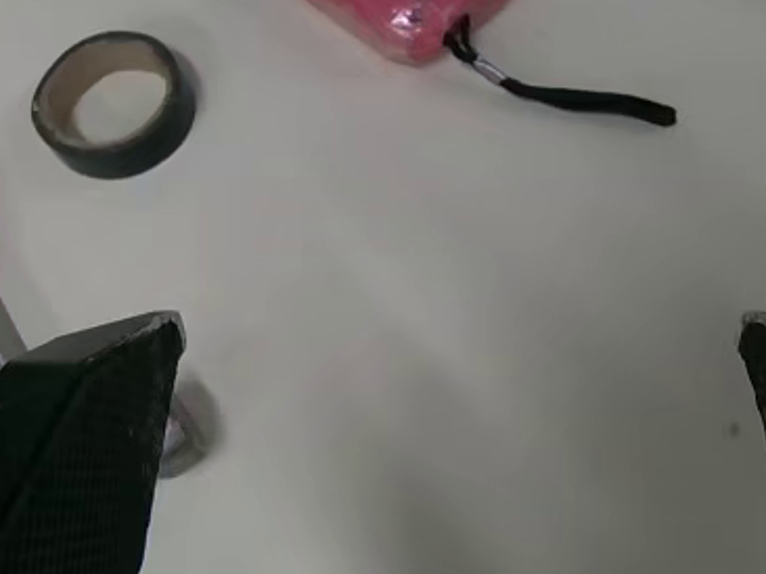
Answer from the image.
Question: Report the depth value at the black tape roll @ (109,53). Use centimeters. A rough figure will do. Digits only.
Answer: 24

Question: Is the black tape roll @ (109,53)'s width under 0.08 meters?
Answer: Yes

